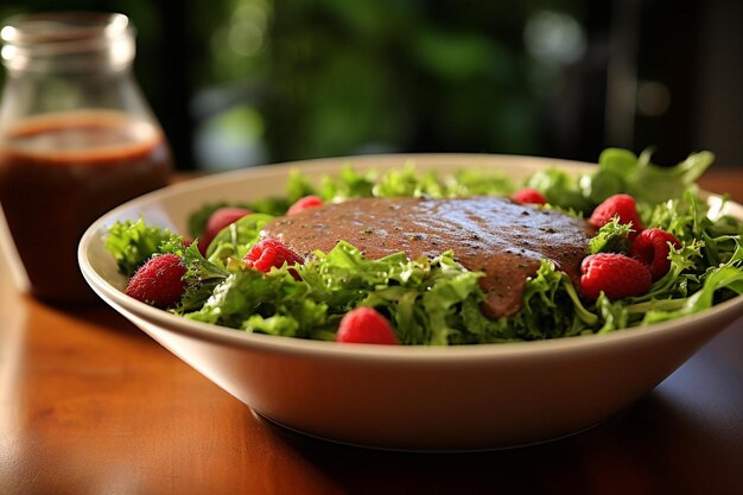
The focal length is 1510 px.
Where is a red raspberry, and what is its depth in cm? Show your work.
Pixel: (614, 277)
Endpoints: (582, 274), (652, 280)
Apparent size = sqrt((652 - 582)^2 + (280 - 274)^2) = 70 px
Real size ≈ 2.4 cm
Depth = focal length * real size / apparent size = 1510 * 2.4 / 70 = 51.8 cm
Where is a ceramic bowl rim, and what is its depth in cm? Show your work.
Pixel: (373, 353)
Endpoints: (78, 258), (738, 315)
Apparent size = sqrt((738 - 78)^2 + (315 - 258)^2) = 662 px
Real size ≈ 19.4 cm
Depth = focal length * real size / apparent size = 1510 * 19.4 / 662 = 44.3 cm
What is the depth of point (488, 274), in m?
0.50
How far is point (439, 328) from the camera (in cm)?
47.6
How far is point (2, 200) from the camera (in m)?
0.64
